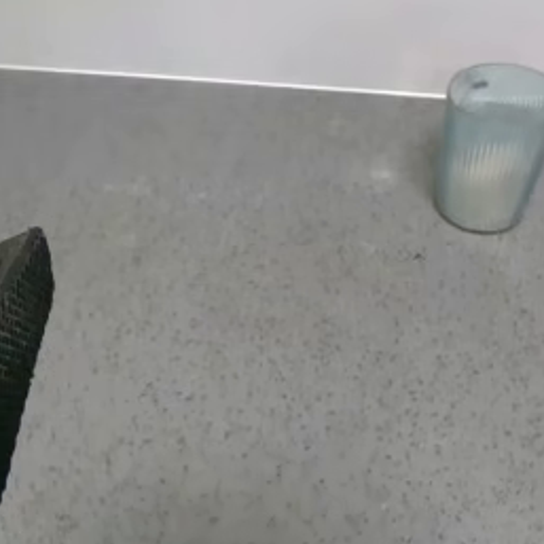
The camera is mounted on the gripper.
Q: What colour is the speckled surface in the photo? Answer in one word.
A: Grey
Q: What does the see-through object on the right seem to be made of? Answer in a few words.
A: Clear glass or plastic
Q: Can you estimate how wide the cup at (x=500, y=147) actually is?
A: The physical width of the cup at (x=500, y=147) comes out to 7.8 cm.
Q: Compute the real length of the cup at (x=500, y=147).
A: Along its longest axis, the cup at (x=500, y=147) measures 12.8 cm.
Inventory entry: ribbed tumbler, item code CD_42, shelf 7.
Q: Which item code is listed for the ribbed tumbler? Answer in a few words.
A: CD_42
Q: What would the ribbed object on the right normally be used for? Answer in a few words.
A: Holding a drink
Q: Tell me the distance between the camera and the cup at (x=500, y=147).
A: From the viewpoint of this photo, the cup at (x=500, y=147) is 49.0 cm away.
